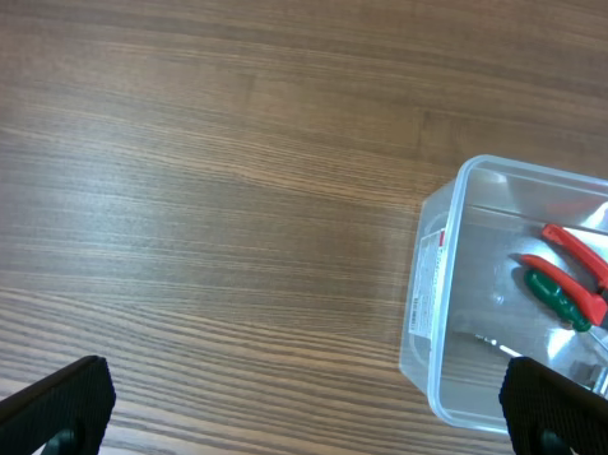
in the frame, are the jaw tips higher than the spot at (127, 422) yes
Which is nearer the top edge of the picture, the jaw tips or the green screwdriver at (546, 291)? the green screwdriver at (546, 291)
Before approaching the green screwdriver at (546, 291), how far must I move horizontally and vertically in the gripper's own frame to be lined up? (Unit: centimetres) right by 21.3 and down by 14.0
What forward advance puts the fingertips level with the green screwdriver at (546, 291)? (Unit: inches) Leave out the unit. 9.4
